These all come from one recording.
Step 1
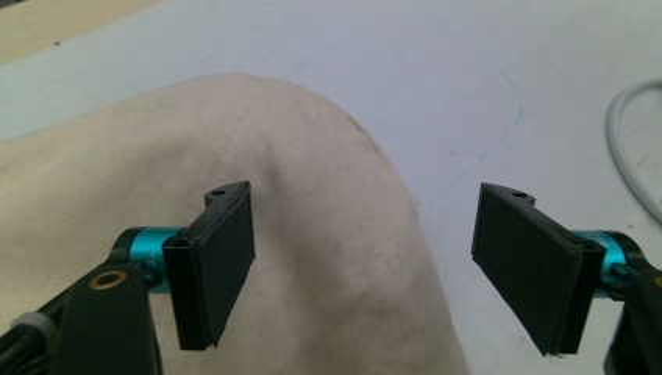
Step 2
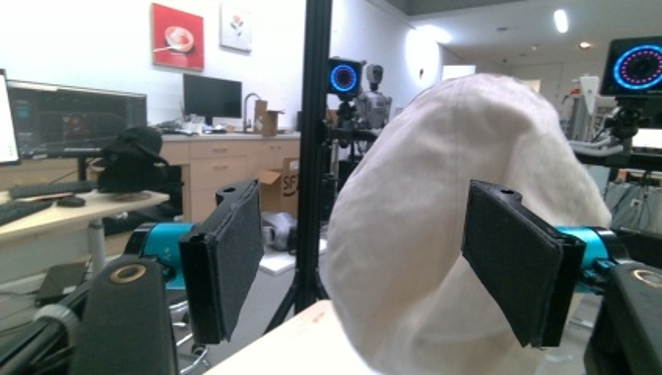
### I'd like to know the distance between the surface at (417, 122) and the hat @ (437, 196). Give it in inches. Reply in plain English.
Best guess: 2.5 inches.

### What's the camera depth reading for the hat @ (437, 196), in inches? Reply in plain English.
It's 9.6 inches away.

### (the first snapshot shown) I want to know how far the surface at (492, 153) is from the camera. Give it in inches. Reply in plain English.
7.5 inches from the camera.

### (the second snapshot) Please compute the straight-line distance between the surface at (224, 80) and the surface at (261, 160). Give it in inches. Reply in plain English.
That's roughly 33.1 inches.

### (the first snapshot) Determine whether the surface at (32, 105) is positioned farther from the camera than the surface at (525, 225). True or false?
true

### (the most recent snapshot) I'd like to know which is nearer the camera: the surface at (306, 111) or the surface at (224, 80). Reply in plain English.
The surface at (306, 111), I think.

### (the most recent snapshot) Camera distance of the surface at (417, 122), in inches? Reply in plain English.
Looks like 10.7 inches.

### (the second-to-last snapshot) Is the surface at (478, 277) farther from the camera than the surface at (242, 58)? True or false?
false

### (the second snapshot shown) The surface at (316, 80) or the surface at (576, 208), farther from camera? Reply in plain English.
My answer is the surface at (316, 80).

